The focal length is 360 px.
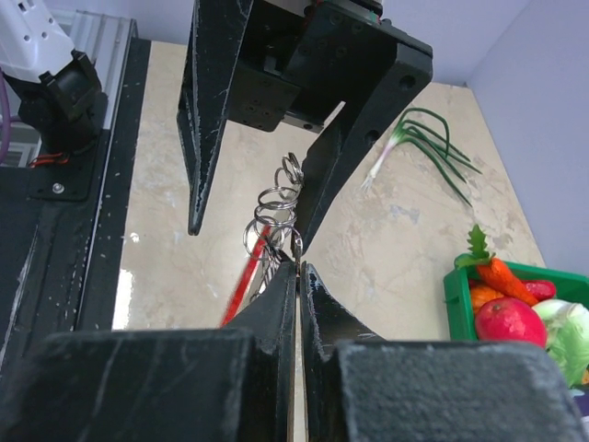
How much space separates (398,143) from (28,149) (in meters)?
0.602

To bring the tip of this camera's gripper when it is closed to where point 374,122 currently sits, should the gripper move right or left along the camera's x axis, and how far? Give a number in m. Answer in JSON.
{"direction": "right", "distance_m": 0.038}

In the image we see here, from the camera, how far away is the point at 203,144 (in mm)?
166

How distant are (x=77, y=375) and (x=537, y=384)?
0.132ft

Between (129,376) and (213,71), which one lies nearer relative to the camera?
(129,376)

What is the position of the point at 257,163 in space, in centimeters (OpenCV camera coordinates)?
(-7.3, -10.3, 59.4)

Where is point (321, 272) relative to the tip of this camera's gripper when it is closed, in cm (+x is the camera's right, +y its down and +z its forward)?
(3.1, 4.9, 38.4)

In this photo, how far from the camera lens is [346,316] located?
0.291ft

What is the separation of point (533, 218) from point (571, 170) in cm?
10.7

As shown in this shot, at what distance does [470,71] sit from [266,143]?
0.558 m

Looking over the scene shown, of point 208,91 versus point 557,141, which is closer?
point 208,91

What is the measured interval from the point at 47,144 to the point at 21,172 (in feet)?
0.170

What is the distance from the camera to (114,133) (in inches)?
21.96

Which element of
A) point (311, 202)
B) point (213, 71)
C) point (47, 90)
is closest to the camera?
point (213, 71)

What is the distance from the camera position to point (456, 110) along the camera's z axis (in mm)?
794

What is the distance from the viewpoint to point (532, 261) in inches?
25.36

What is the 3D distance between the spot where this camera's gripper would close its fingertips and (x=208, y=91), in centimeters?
8.6

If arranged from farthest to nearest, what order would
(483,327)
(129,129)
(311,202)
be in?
1. (129,129)
2. (483,327)
3. (311,202)

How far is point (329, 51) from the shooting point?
0.169m

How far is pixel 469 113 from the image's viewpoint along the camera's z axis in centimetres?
80.0

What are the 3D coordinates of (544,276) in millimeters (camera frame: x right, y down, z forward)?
(379, 78, 560)

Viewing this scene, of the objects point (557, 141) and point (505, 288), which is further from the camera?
point (557, 141)

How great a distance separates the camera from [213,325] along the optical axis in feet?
1.514

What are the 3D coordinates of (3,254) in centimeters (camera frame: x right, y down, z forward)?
(-36.0, 3.4, 43.1)

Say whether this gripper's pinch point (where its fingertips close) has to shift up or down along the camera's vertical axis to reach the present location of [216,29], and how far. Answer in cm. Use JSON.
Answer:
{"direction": "up", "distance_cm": 9.7}

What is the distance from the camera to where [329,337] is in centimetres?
7.5

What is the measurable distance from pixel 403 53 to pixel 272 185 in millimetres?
432
